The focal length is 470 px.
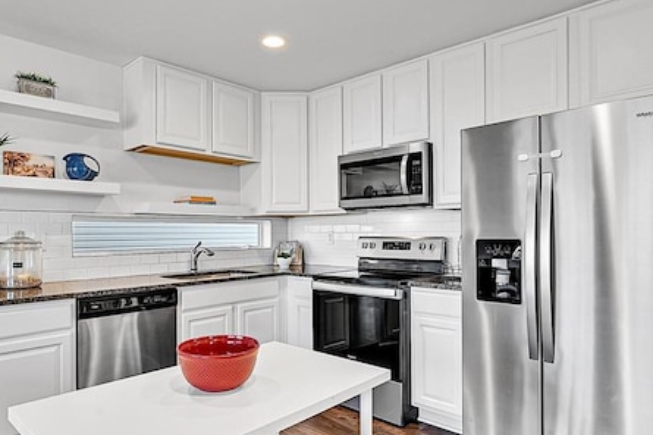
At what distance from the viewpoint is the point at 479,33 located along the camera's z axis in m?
2.96

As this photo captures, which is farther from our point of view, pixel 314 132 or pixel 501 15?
pixel 314 132

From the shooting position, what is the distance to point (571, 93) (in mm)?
2659

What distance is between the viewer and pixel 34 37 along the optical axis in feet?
9.33

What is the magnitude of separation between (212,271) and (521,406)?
2.49m

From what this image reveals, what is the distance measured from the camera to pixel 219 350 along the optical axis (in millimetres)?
1424

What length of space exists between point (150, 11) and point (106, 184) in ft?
3.59

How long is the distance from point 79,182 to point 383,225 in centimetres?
224

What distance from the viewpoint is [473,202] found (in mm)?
2486

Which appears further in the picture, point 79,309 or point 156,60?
point 156,60

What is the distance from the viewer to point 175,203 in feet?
11.1

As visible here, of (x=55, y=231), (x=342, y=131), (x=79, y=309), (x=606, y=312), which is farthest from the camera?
(x=342, y=131)

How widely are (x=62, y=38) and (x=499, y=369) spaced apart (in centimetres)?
314

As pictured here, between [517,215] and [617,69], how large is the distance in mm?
950

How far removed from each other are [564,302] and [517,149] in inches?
29.1

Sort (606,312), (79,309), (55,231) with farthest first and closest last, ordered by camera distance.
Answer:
1. (55,231)
2. (79,309)
3. (606,312)

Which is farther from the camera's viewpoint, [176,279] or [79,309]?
[176,279]

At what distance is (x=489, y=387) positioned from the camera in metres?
2.41

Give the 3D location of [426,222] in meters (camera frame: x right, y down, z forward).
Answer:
(0.74, 0.04, 3.61)

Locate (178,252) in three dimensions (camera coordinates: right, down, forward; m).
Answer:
(-1.18, 0.27, 3.68)

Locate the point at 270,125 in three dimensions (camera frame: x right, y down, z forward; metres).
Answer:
(-0.48, -0.78, 4.02)

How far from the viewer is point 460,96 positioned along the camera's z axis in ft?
10.3

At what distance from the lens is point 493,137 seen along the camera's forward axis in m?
2.42
